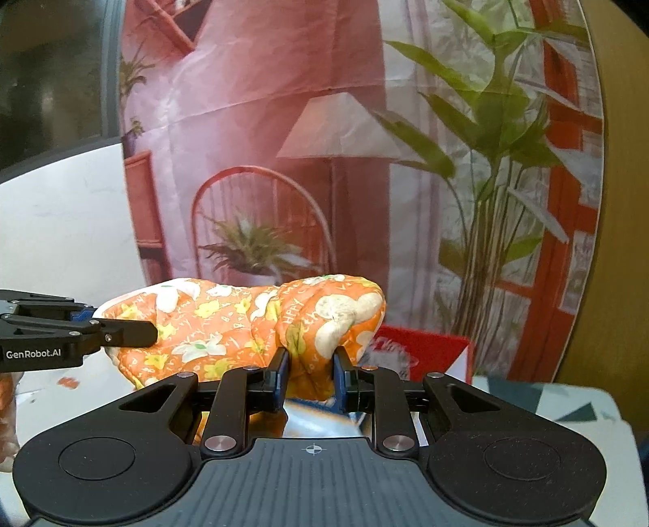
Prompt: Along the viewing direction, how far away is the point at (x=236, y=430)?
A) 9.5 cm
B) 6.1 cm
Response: B

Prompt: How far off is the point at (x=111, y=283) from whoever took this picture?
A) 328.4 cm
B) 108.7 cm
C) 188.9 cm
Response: B

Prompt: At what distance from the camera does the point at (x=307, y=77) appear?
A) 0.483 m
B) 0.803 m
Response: A

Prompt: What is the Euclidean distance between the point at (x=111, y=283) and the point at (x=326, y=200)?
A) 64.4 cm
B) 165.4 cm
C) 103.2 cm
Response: C

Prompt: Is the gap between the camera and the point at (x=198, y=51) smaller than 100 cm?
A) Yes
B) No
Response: A

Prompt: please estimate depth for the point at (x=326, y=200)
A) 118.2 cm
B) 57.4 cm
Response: B

